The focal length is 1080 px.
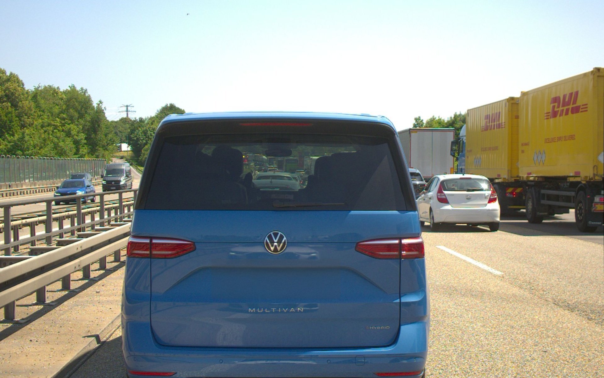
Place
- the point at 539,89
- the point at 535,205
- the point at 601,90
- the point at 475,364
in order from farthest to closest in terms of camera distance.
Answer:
the point at 535,205 → the point at 539,89 → the point at 601,90 → the point at 475,364

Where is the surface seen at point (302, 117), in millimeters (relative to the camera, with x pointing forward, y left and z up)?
(6599, -17, 407)

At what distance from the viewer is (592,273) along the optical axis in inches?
636

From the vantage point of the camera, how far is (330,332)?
20.1ft

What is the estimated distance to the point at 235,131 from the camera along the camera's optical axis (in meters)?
6.17

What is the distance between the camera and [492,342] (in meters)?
9.65

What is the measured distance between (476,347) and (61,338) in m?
3.54

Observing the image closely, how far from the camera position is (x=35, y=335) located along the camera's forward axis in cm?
925

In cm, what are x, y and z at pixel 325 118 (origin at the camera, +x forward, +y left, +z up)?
(675, -16, 41)

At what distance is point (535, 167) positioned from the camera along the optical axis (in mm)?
32800

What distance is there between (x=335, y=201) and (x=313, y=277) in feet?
1.59

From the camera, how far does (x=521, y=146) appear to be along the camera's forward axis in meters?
35.1

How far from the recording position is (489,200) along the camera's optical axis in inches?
1076

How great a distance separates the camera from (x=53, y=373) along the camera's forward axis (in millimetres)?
7684

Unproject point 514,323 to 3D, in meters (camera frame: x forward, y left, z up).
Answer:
(10.85, -2.16, -1.38)

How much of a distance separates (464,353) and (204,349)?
11.6ft

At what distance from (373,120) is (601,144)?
21.1 m

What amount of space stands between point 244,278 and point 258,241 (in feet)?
0.77

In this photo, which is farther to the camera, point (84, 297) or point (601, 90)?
point (601, 90)

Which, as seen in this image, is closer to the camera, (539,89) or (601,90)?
(601,90)

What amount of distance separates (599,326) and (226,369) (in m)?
5.86

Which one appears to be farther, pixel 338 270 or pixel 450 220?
pixel 450 220

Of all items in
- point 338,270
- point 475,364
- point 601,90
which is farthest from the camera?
point 601,90
